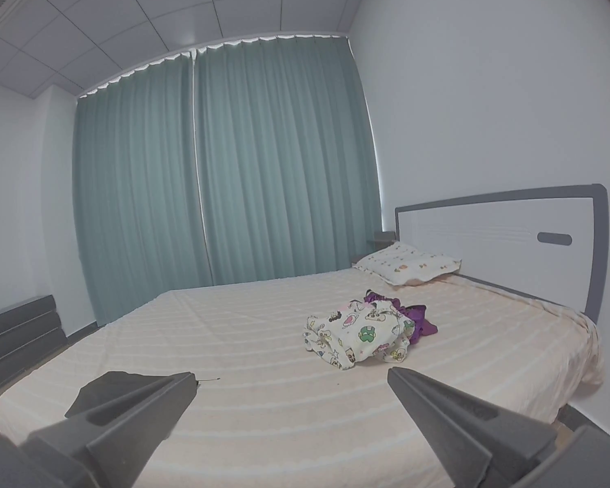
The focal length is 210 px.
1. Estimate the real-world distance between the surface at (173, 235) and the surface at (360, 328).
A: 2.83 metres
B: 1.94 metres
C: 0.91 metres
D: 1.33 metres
B
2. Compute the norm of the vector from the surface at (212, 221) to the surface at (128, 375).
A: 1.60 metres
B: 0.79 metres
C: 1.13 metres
A
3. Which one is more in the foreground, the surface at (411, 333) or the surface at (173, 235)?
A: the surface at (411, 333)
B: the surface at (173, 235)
A
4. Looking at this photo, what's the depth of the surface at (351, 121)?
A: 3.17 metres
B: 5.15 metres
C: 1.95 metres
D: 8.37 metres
C
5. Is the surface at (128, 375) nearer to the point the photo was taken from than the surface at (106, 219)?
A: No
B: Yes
B
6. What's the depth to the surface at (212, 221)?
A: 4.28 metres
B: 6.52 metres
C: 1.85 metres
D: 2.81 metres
C
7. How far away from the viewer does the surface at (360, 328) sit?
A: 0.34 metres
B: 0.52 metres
B
